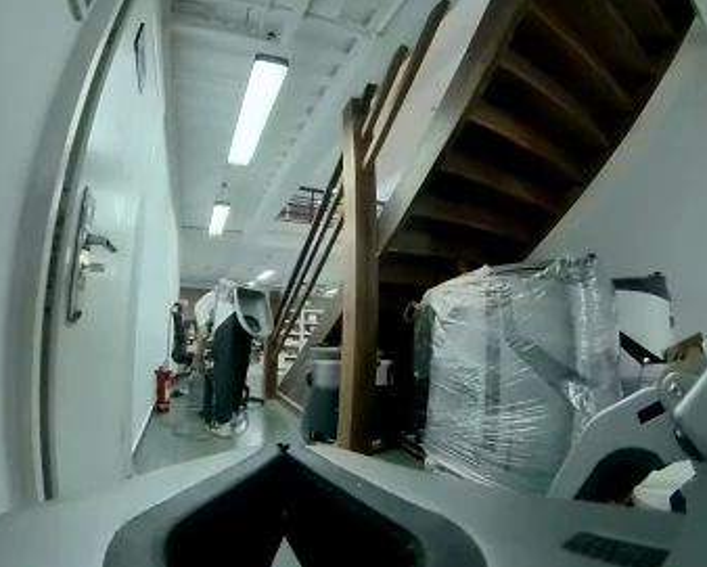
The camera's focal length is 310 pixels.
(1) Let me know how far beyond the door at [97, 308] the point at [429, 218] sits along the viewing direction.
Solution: about 1.35 m
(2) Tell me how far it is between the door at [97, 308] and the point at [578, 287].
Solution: about 1.99 m
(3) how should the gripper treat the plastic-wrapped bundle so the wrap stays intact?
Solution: gently, without snagging the film
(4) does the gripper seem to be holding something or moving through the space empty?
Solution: looks empty, nothing visibly held
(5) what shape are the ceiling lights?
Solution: long rectangles
